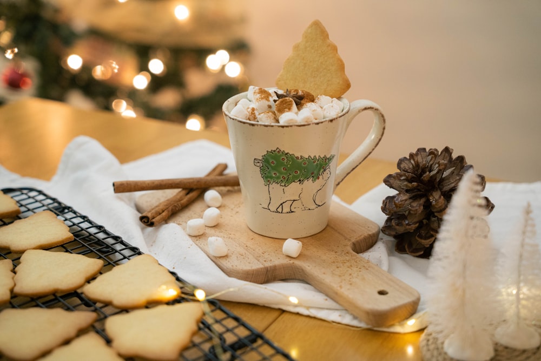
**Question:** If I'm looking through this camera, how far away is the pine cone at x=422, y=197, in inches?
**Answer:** 22.1 in

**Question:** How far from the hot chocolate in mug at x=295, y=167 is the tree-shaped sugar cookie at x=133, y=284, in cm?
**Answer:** 14.4 cm

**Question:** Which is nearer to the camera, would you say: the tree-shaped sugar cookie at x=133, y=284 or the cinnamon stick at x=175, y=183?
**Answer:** The tree-shaped sugar cookie

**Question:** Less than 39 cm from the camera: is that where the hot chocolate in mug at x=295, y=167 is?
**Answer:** Nope

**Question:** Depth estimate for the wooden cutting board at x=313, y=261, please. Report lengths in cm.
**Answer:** 55.8 cm

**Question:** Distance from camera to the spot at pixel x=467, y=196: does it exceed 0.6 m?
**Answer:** Nope

